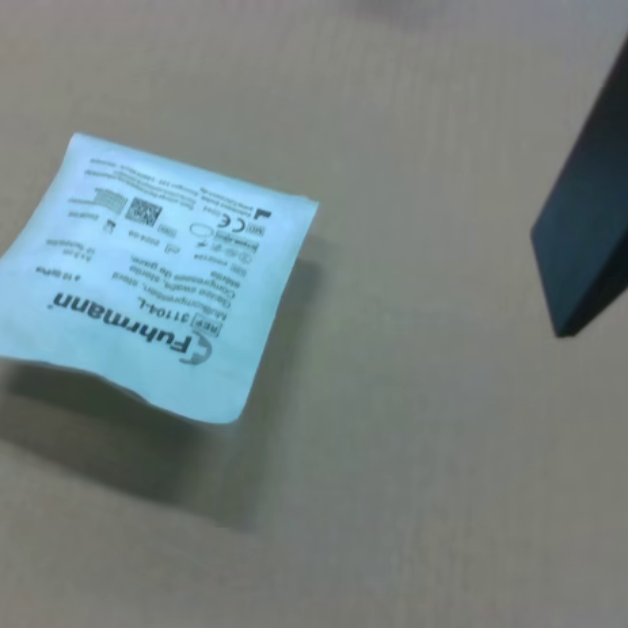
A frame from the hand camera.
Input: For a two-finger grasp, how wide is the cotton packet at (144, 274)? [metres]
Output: About 0.070 m across.
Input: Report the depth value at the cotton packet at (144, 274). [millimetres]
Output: Roughly 214 mm.
